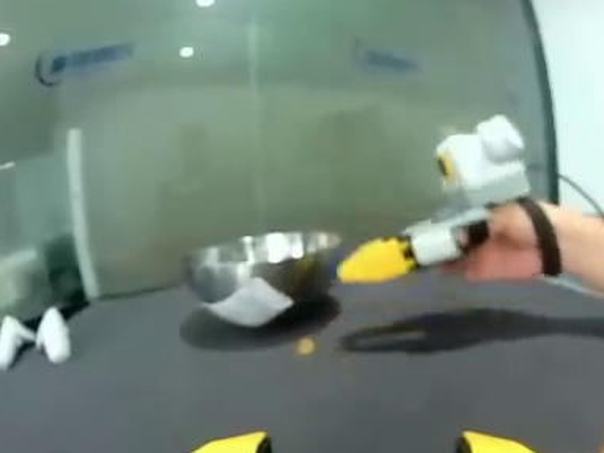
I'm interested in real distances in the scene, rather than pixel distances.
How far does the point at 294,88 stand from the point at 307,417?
0.734m

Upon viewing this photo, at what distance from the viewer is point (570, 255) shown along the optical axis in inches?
8.94

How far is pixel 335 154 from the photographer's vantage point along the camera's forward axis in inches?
32.46

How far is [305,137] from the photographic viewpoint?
0.790m

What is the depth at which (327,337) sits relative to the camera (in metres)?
0.328

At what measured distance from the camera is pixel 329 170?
0.820 meters

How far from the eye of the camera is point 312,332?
1.130 ft

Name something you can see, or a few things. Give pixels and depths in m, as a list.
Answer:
- bench (305, 349): 0.307 m

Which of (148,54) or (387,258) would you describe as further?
(148,54)

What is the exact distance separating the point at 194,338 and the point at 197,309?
0.121m

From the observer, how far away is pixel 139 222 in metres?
0.661

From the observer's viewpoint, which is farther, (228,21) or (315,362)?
(228,21)

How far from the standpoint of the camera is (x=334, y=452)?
164mm

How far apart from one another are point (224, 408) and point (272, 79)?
71.3 centimetres

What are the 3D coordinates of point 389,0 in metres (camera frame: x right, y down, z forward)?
(0.225, -0.721, 0.848)

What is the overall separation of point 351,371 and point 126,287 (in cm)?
59.6

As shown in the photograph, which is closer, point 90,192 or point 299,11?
point 90,192

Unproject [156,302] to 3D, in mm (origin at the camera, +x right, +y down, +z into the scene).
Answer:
(-264, 124, 546)
